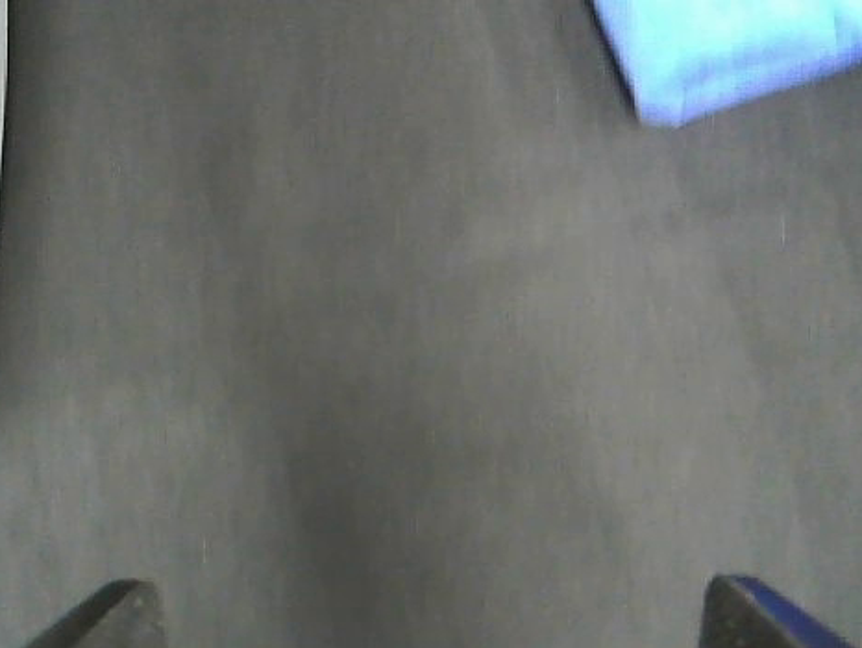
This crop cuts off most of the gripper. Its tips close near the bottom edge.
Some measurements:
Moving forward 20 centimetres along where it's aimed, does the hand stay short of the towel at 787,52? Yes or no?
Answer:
Yes.
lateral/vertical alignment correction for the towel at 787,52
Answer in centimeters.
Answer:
right 17.7; up 7.3
